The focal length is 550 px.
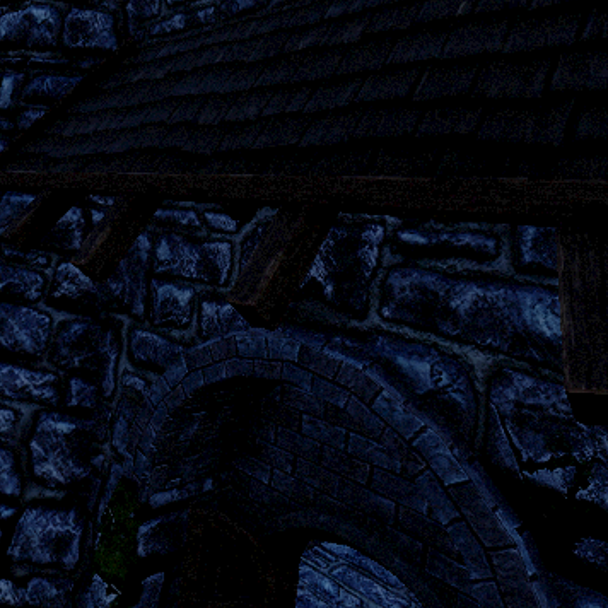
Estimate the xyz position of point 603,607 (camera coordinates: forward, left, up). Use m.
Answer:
(2.62, -1.21, -1.23)

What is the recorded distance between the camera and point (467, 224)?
2.90 m

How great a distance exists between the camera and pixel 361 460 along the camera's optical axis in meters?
4.50

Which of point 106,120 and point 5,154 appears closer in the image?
point 106,120

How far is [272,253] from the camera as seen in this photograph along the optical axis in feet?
7.24

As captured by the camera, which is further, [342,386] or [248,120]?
[342,386]

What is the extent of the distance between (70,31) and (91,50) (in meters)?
0.32

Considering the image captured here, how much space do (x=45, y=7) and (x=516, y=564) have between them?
5.71 meters

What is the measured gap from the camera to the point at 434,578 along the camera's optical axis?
4.17m

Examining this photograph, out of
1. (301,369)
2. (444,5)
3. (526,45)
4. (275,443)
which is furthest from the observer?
(275,443)

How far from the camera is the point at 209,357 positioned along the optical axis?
3964mm

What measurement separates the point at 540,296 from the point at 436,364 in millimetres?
624

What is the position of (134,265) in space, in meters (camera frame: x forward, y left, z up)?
(4.68, 1.51, 0.35)

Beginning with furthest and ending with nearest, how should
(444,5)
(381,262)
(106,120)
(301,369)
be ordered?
1. (106,120)
2. (301,369)
3. (381,262)
4. (444,5)

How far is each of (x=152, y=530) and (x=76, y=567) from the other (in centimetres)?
100

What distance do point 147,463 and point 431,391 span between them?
2514mm

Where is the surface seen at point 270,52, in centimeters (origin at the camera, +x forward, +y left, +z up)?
(311, 20, 152)

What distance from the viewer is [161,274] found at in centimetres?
444

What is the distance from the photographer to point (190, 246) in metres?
4.22

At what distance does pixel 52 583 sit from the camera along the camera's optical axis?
4.95m

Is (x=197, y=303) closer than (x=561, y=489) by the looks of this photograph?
No

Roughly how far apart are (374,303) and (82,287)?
9.79 ft

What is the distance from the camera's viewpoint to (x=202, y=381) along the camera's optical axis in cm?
401
